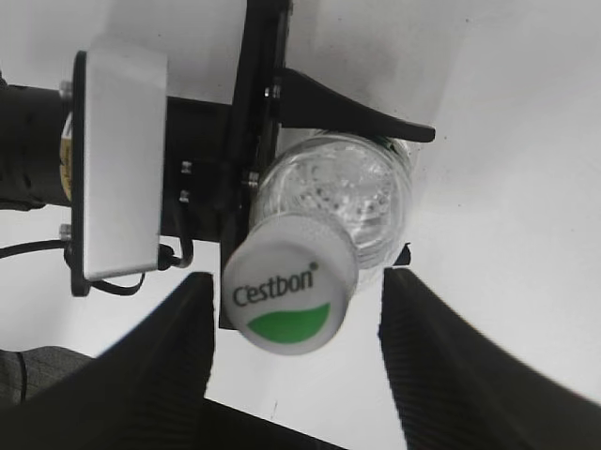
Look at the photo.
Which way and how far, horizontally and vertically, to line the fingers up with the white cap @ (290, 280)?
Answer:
left: 0.2 centimeters, up: 1.3 centimeters
